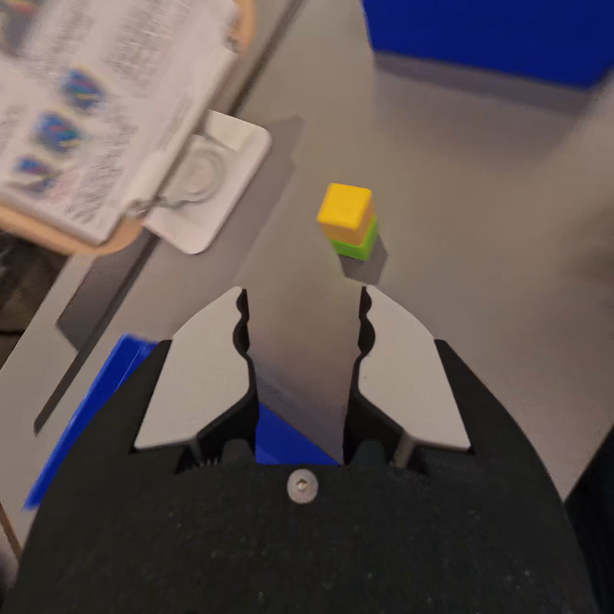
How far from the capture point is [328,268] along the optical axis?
32.7cm

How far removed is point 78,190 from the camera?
243mm

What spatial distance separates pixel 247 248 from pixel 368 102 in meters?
0.258

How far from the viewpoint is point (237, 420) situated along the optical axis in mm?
68

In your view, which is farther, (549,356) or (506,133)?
(506,133)

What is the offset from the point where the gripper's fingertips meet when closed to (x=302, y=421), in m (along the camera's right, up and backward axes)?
(-0.004, -0.143, -0.158)

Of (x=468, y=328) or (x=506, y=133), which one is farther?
(x=506, y=133)

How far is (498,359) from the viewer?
0.833 feet

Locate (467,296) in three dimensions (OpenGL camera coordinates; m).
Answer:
(0.170, 0.011, -0.272)

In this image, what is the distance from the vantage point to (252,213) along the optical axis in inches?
14.91

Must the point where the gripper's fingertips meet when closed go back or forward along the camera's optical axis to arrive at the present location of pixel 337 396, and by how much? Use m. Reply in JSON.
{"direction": "forward", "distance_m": 0.151}

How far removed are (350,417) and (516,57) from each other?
1.372ft

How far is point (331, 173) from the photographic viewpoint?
0.349 metres

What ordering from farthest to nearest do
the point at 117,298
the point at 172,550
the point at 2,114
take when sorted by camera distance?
the point at 117,298 > the point at 2,114 > the point at 172,550

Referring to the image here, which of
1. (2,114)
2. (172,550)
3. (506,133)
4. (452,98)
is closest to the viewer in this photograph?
(172,550)

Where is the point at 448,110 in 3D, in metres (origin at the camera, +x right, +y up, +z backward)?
(0.172, 0.239, -0.313)

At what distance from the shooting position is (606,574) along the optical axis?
270 millimetres

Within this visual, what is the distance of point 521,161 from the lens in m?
0.279

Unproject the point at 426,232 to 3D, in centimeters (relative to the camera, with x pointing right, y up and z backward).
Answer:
(13.8, 8.6, -29.8)

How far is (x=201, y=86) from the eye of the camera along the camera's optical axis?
0.848 feet

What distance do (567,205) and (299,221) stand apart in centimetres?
28.8

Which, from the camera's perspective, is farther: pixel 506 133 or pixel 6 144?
pixel 506 133

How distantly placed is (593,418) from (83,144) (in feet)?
1.690

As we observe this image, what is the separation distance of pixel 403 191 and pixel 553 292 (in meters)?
0.187

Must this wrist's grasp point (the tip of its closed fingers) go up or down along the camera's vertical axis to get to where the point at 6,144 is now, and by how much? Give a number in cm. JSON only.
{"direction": "up", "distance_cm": 12.4}

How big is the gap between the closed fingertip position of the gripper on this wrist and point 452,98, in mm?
348

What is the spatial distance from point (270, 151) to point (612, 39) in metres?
0.361
